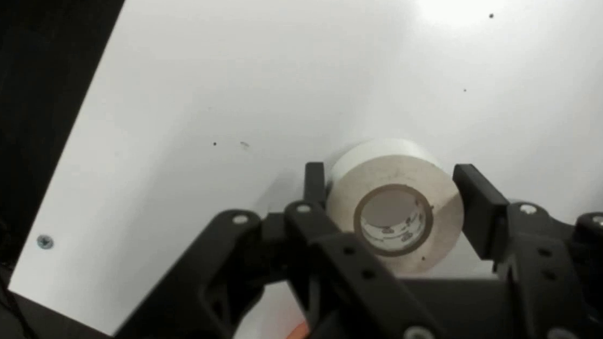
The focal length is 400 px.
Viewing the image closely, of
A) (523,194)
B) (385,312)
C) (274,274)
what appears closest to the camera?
(385,312)

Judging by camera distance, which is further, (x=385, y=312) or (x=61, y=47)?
(x=61, y=47)

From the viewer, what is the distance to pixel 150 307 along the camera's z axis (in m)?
0.083

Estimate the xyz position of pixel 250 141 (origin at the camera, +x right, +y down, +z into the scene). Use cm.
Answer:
(-2.3, -1.3, 18.3)

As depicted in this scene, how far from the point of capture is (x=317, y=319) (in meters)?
0.104

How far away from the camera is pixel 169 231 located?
0.200 meters

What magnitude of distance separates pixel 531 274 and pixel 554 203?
0.393 feet

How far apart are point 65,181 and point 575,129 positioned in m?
0.239

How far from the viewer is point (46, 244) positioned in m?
0.209

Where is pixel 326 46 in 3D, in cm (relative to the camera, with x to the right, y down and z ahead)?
(1.1, -5.2, 16.7)

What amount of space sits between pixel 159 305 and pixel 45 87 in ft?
3.641

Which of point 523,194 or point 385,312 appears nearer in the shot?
point 385,312

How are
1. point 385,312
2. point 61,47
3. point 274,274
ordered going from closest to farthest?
point 385,312 → point 274,274 → point 61,47

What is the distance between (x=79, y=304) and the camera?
0.219 metres

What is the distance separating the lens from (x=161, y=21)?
16.9cm

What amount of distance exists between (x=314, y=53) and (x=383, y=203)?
7.0cm

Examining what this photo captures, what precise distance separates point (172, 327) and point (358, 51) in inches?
5.09

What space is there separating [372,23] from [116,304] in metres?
0.192

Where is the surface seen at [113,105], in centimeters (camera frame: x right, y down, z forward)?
(-8.5, -2.9, 18.3)

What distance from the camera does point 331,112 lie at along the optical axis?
0.577ft

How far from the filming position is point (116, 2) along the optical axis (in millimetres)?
924

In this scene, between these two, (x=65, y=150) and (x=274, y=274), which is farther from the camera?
(x=65, y=150)

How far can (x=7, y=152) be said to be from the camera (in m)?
1.049
